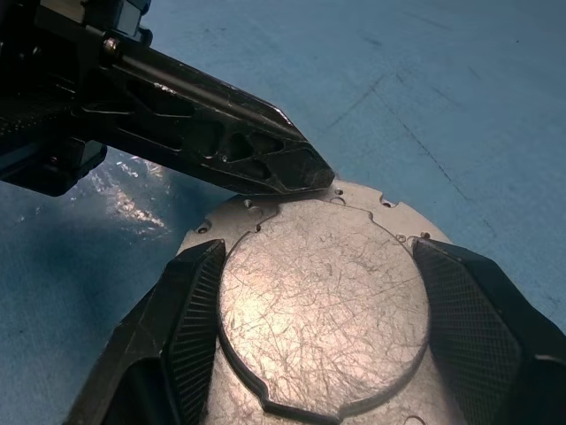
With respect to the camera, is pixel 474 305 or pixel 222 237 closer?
pixel 474 305

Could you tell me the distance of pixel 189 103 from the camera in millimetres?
87

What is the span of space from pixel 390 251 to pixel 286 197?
0.038 meters

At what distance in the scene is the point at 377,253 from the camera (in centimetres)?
9.9

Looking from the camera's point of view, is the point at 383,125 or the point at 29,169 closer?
the point at 29,169

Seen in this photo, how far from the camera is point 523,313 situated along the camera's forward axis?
0.065 m

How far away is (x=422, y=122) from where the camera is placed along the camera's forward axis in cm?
20.5

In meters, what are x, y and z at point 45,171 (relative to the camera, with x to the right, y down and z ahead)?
(-0.062, -0.011, 0.093)

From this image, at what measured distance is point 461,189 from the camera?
178 mm

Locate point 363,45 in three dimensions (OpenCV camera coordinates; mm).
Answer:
(61, -120, 248)

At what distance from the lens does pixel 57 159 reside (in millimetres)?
93

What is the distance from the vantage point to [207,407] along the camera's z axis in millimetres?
78

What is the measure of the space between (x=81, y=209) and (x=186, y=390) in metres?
0.114

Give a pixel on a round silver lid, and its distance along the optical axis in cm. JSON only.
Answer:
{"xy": [322, 293], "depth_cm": 9.1}

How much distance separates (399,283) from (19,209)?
155 millimetres

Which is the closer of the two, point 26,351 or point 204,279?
point 204,279

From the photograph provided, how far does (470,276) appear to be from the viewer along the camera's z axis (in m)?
0.075

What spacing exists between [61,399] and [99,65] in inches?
4.01
